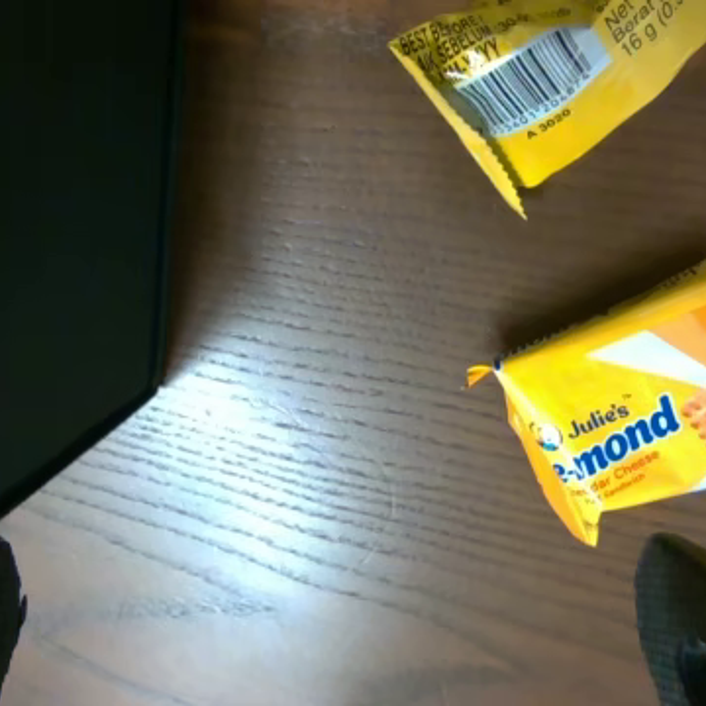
Prompt: In a horizontally flipped copy of this image, which side of the yellow packet at (534, 69) would the yellow-orange snack packet at (657, 399) be on, right or left?
Response: Left

Prompt: After a vertical flip of this frame, where would the yellow packet at (534, 69) appear: right or left?
Response: Right

